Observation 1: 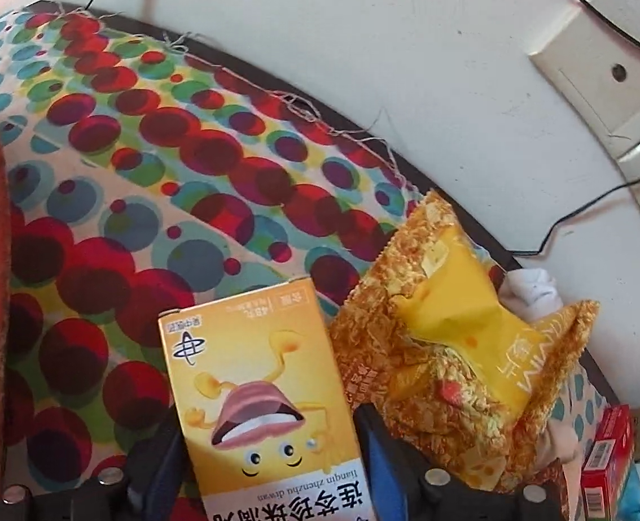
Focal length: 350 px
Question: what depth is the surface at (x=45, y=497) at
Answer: Around 5 cm.

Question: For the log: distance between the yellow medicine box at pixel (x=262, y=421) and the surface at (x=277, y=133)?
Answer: Around 16 cm.

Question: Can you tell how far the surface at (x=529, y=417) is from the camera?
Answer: Around 13 cm.

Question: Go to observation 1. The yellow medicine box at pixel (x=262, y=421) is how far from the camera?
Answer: Around 9 cm.

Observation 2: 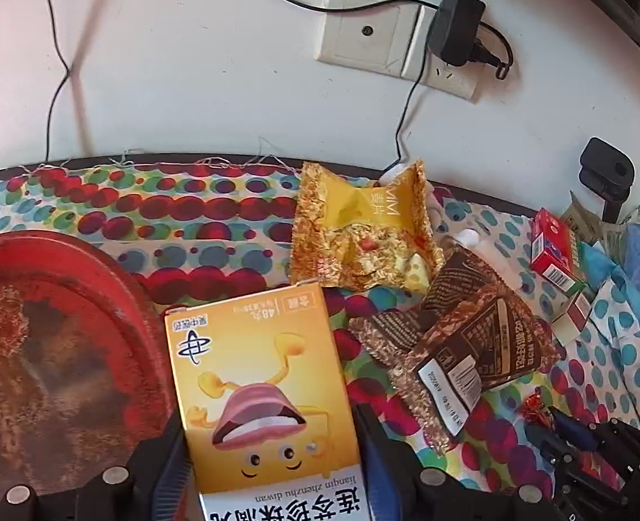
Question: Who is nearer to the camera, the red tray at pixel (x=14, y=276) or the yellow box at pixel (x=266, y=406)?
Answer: The yellow box.

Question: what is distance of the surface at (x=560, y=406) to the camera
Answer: Around 24 cm.

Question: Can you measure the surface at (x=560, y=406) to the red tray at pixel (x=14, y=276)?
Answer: Around 50 cm.

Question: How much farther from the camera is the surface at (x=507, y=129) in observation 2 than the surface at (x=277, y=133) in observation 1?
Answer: 17 cm.

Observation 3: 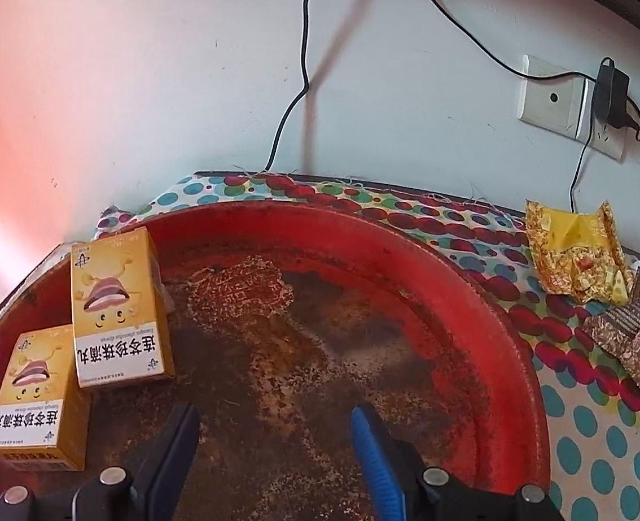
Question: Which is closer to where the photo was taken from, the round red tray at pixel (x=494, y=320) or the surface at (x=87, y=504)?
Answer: The surface at (x=87, y=504).

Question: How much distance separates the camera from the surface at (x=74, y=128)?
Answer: Around 44 cm.

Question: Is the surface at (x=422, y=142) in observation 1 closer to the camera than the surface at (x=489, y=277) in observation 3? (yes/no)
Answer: Yes.

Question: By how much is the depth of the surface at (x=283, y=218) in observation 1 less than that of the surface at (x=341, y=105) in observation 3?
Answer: 22 cm.

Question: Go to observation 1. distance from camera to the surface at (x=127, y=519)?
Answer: Around 5 cm.

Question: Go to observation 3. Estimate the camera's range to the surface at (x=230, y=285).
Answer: Around 25 cm.

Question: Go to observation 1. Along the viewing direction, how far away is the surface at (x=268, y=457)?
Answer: Around 9 cm.

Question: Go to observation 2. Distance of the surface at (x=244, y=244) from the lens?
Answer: Around 28 cm.

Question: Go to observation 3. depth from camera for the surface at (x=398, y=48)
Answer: Around 34 cm.

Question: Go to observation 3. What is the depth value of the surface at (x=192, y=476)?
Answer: Around 13 cm.

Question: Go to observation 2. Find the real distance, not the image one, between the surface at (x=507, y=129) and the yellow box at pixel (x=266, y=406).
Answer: Around 42 cm.

